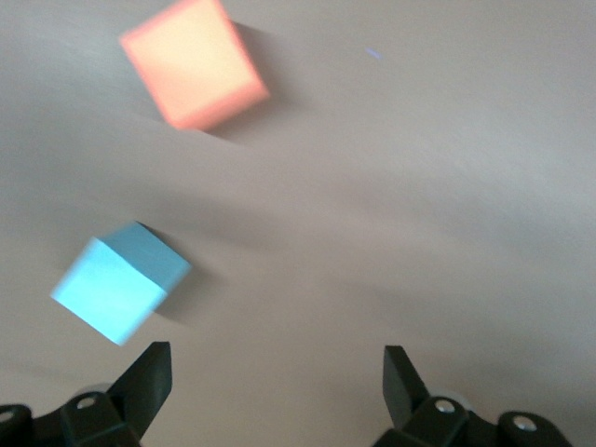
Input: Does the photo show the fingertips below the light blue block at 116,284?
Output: yes
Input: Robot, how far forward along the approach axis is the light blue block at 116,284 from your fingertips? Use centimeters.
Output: 9.6 cm
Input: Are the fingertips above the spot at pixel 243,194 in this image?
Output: no
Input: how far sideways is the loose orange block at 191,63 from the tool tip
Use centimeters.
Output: left 5.7 cm
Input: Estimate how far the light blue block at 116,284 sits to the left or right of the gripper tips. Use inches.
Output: left 4.8 in
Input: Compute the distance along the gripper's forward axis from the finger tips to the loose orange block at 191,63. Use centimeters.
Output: 6.9 cm
